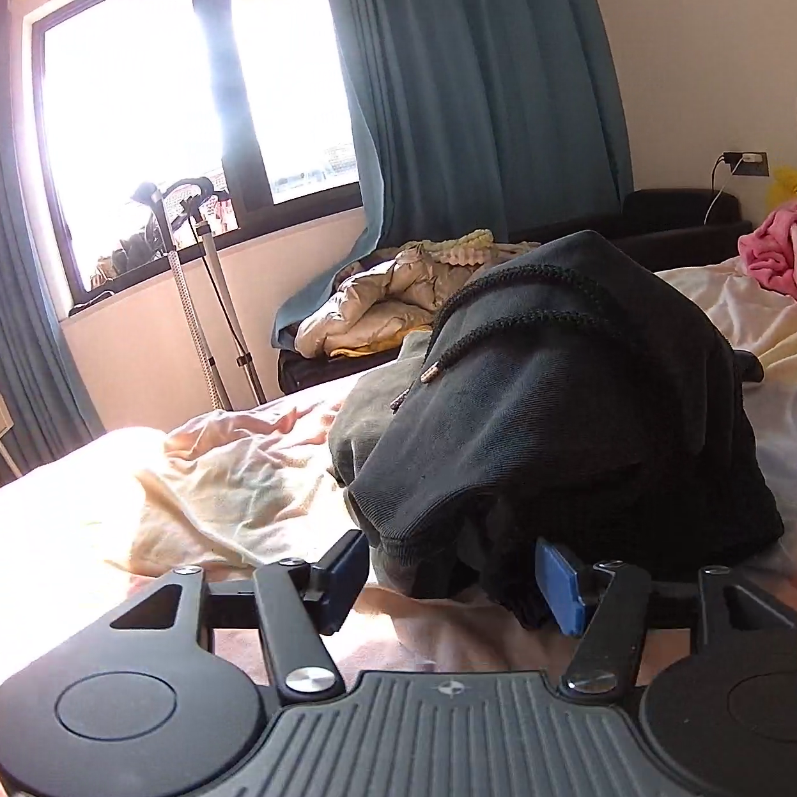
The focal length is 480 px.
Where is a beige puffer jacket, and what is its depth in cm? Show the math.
Position in the image: (394, 298)
Edge pixels: (304, 356), (491, 234)
Apparent size = √((491 - 304)² + (356 - 234)²) = 223 px
Physical size ≈ 63.4 cm
Distance = focal length · physical size / apparent size = 480 · 63.4 / 223 = 136.5 cm
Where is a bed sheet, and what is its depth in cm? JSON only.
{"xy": [75, 549], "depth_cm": 34.3}
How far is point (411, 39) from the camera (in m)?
1.321
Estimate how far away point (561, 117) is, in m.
1.659
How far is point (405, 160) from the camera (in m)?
1.506
